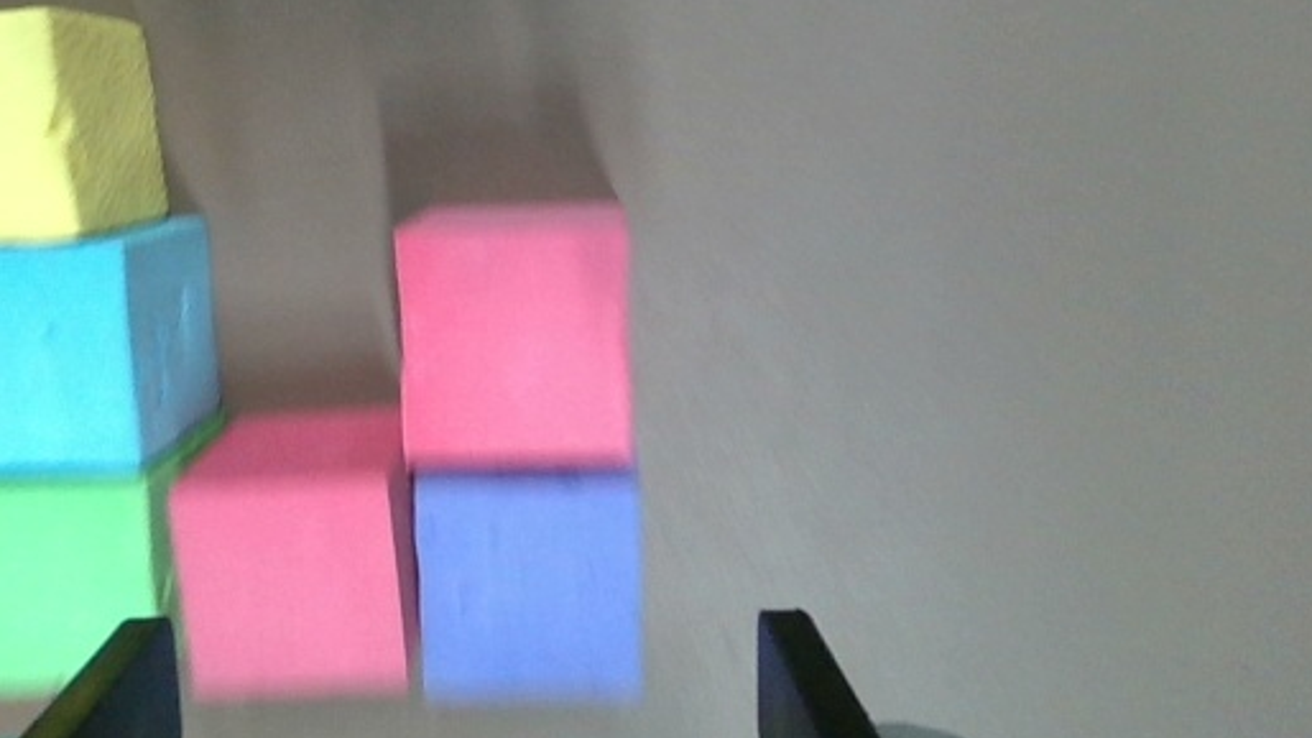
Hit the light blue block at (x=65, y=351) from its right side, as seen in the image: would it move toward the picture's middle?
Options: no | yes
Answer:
no
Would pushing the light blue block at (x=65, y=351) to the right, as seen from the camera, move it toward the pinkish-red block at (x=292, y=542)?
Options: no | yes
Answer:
yes
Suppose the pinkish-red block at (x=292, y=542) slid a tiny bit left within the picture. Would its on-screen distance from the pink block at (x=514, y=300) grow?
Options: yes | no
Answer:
yes
